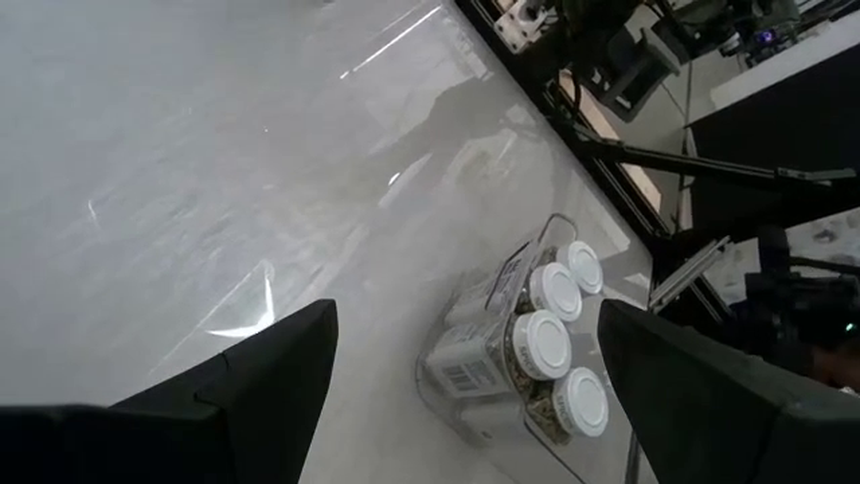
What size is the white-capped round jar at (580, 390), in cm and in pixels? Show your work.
True span ≈ 4.2 cm
Opposite edges: (580, 367), (580, 434)
Span in pixels = 434 - 367 = 67 px
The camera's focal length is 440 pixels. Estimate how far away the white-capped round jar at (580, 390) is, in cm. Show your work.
Depth = focal length × true span / span in pixels = 440 × 4.2 / 67 = 27.6 cm
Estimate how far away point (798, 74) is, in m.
3.45
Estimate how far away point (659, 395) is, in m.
0.08
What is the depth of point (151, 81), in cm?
29.1
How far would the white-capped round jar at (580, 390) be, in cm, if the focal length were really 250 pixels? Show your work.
Depth = focal length × true span / span in pixels = 250 × 4.2 / 67 = 15.7 cm
